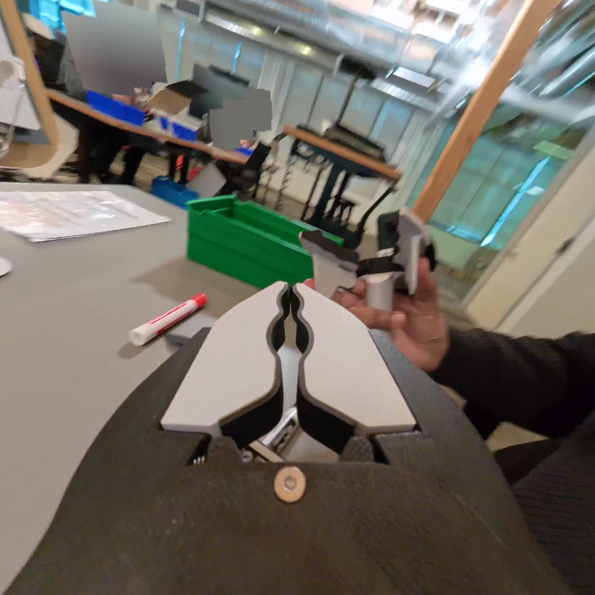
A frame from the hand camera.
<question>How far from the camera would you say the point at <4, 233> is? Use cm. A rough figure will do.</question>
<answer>36 cm.</answer>
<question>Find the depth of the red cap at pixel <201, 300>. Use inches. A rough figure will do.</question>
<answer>14 in.</answer>
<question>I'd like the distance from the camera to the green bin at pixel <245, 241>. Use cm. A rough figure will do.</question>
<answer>45 cm.</answer>
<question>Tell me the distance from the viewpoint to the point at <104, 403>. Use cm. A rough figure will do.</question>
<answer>21 cm.</answer>
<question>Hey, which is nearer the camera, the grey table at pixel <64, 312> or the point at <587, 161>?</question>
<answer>The grey table at pixel <64, 312>.</answer>
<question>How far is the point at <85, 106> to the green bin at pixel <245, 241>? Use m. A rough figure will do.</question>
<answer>2.35 m.</answer>
